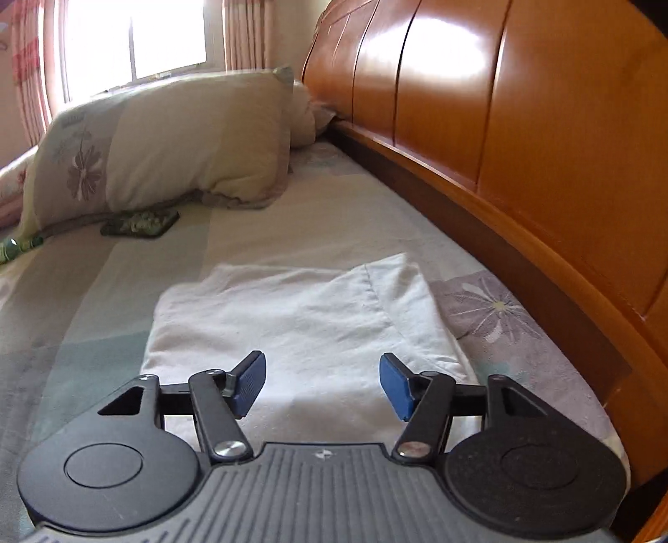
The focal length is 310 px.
[request] Compute the depth of the point at (67, 354) in camera coordinates.
[reply] 8.6 inches
[request] How far is the point at (473, 224) from me, looking through this camera?
[reply] 13.2 inches
[request] How far off is the point at (102, 250) from whoever took this picture?
[reply] 14.4 inches
[request] Estimate the true distance between the point at (493, 101) and the point at (410, 433).
[reply] 14.0 inches
[request] Distance from camera: which is greater, the point at (493, 101) or the point at (568, 203)?
[reply] The point at (493, 101)
[request] What is the distance between the point at (168, 45) and the point at (568, 203), measured point to point?
[reply] 109.5 inches
[request] need distance the point at (473, 224) to the point at (102, 250)
[reply] 19.6 inches
[request] Compute the depth of the point at (410, 433) in camera coordinates.
[reply] 2.5 inches
